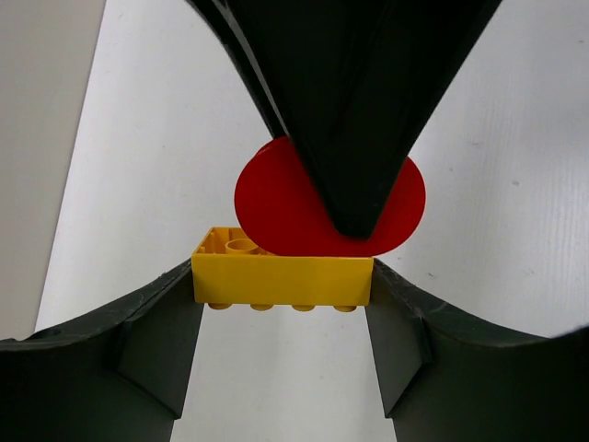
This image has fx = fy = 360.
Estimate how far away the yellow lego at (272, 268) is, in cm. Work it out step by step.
Physical span ≈ 6.4 cm
Edges: (192, 267), (371, 271)
Apparent span = sqrt((371 - 192)^2 + (271 - 267)^2) = 179 px
Depth = focal length * physical span / apparent span = 360 * 6.4 / 179 = 12.9 cm
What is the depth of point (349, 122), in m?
0.10
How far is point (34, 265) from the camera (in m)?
0.50
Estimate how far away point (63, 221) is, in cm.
51.7
